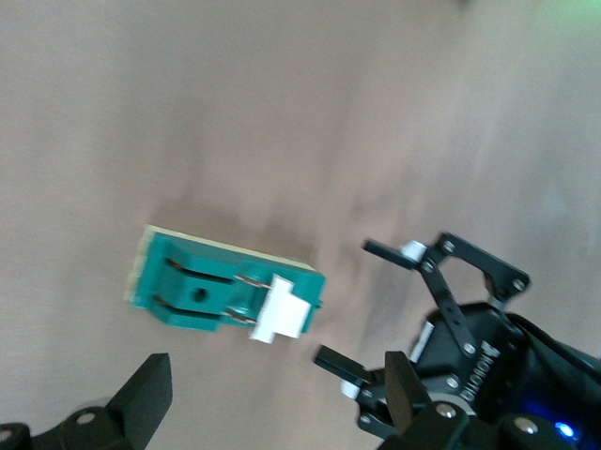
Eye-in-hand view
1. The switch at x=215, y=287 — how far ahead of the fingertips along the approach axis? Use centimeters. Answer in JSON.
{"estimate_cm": 3.9}
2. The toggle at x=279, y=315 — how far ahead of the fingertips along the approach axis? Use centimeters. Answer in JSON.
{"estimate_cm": 7.7}
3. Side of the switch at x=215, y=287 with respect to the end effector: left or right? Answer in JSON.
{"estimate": "left"}
